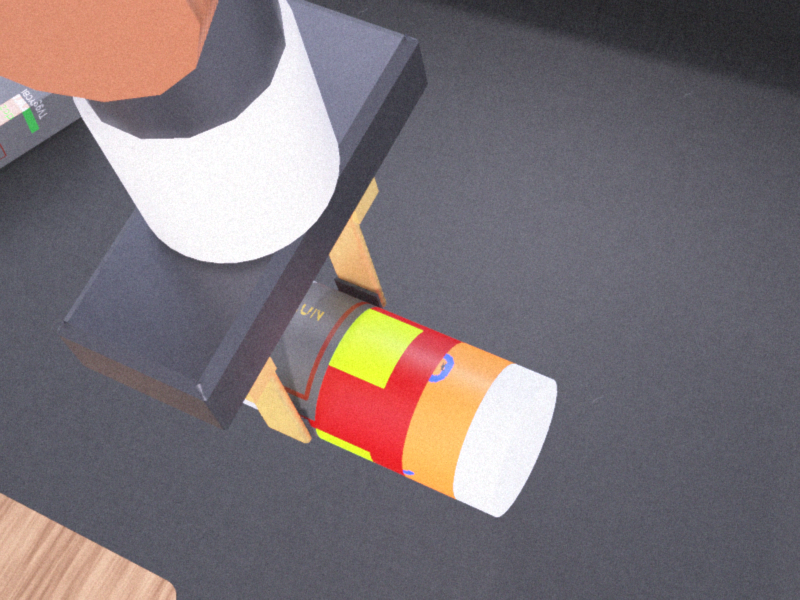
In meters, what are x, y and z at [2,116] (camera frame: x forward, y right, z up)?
(0.848, -0.228, 0.105)

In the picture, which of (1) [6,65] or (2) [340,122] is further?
(2) [340,122]

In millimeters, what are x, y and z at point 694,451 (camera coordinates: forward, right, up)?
(787, 157, -81)

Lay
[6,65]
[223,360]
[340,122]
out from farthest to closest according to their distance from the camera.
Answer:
[340,122] → [223,360] → [6,65]

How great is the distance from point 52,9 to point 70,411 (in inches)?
21.16

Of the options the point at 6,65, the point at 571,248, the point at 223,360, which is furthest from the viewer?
the point at 571,248

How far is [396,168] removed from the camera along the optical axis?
86.9 cm

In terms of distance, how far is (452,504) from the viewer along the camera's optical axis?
778 millimetres

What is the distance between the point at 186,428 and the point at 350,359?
30.3 cm

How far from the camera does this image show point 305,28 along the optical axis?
0.447m

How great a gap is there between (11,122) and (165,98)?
0.538 metres

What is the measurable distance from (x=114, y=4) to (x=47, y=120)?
604mm

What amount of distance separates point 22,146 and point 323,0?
8.13 inches

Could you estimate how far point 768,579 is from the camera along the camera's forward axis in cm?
75.6

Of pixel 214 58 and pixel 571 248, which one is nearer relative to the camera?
pixel 214 58

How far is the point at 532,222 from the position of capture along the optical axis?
85.0 centimetres

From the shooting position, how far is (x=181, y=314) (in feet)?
1.345

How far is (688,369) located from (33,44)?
0.559 m

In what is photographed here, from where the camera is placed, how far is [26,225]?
2.818ft

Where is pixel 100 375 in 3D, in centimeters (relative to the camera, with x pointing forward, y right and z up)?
(81.6, -16.6, -4.2)

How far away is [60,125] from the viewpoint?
88.3 cm

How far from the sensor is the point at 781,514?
77.0cm

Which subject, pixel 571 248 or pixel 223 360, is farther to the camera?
pixel 571 248
